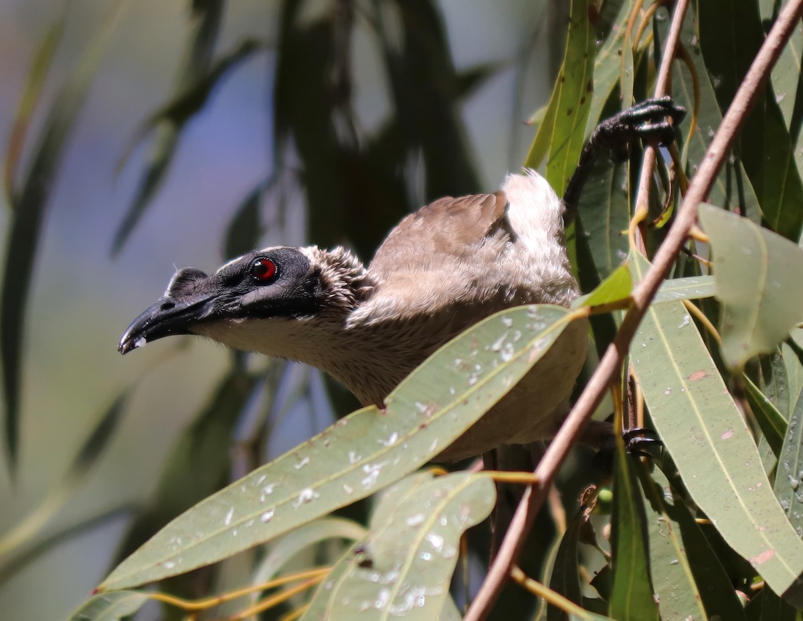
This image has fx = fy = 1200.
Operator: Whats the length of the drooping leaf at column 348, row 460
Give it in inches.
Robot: 4.6 in end to end.
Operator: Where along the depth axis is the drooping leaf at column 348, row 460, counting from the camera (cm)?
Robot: 26.5 cm.
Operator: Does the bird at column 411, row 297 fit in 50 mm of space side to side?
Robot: No
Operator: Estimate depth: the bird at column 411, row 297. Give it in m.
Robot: About 0.377 m from the camera.
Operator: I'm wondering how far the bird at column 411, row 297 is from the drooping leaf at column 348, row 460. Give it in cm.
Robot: Roughly 11.9 cm.
